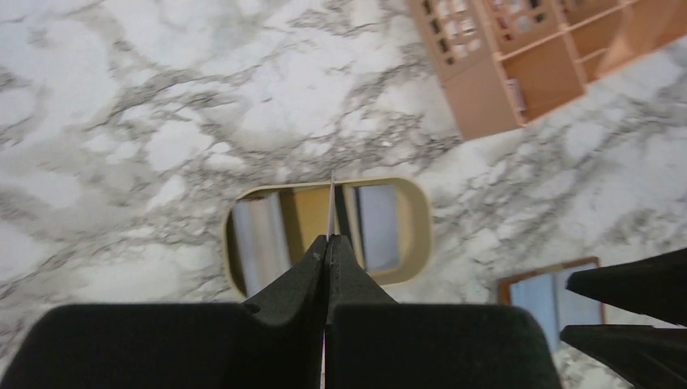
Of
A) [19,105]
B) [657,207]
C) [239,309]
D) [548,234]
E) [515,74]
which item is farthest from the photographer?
[657,207]

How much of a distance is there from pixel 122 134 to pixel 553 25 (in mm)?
402

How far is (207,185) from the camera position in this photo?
32.2 cm

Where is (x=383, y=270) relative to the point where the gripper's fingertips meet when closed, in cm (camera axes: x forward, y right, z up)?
(20.9, 4.5, -5.4)

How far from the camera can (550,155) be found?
16.64 inches

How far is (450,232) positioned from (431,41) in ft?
0.67

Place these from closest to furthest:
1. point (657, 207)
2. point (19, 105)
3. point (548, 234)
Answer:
1. point (19, 105)
2. point (548, 234)
3. point (657, 207)

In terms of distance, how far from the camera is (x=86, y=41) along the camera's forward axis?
11.62 inches

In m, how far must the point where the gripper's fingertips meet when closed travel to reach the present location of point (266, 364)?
0.10

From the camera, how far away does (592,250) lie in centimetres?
44.1

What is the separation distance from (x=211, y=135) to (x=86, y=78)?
110 mm

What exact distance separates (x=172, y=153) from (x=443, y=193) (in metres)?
0.27

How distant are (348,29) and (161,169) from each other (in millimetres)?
226

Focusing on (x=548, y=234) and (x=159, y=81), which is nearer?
(x=159, y=81)

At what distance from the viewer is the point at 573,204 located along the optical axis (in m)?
0.43

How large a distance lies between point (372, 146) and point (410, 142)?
4.3 centimetres

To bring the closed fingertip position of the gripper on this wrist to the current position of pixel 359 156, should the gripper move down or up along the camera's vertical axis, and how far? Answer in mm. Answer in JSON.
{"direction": "up", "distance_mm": 62}

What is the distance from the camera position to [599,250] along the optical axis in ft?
1.46

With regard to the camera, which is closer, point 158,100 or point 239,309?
point 239,309

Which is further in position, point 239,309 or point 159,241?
point 159,241

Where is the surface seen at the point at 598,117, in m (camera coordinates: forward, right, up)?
(0.442, 0.320, 0.103)

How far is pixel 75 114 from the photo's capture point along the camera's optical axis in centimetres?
29.3

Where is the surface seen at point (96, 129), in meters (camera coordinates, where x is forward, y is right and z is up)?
(0.298, -0.214, 0.060)

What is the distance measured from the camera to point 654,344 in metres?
0.19

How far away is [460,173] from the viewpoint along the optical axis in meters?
0.39

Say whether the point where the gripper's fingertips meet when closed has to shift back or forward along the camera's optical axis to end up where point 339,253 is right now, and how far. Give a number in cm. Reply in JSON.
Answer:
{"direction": "back", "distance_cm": 3.2}

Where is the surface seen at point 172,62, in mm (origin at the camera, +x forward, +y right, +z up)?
(313, -157, 122)
